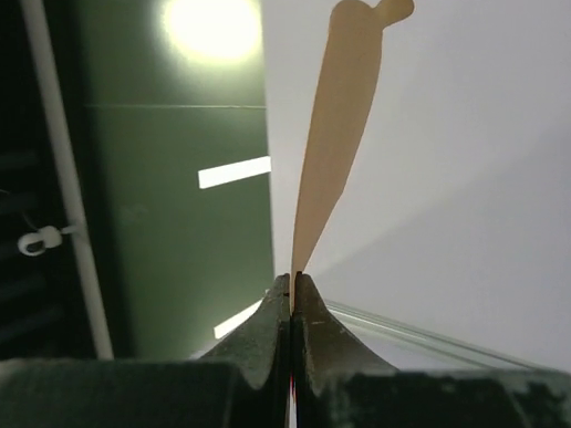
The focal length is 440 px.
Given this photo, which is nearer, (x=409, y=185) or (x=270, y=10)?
(x=409, y=185)

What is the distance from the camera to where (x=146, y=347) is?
157.0 cm

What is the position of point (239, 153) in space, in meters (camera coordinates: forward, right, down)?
(1.032, -0.108, -0.143)

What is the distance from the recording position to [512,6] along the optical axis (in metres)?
0.547

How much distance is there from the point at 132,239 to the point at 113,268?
0.628ft

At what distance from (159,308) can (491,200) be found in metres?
1.139

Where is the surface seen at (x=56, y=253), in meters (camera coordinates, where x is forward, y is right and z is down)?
(1.539, -0.803, 0.141)

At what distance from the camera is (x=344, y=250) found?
819mm

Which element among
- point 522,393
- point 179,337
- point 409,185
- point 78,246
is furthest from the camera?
point 78,246

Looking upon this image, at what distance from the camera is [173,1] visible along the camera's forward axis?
3.410 ft

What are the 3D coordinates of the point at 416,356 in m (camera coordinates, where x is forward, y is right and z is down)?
(0.748, 0.232, 0.252)

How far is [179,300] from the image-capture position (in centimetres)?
136.8

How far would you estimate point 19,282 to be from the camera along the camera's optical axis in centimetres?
145.9

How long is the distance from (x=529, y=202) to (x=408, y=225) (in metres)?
0.188

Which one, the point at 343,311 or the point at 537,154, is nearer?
the point at 537,154

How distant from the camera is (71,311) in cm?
160.4

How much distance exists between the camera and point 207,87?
1.039 meters

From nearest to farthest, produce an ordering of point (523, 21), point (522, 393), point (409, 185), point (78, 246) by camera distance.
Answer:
1. point (522, 393)
2. point (523, 21)
3. point (409, 185)
4. point (78, 246)

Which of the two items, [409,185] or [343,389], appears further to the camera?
[409,185]

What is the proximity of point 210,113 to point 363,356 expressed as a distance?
3.375 feet

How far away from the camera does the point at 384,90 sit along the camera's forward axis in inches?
26.85

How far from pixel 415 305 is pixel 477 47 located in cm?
42.8

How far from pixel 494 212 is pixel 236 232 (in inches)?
25.89
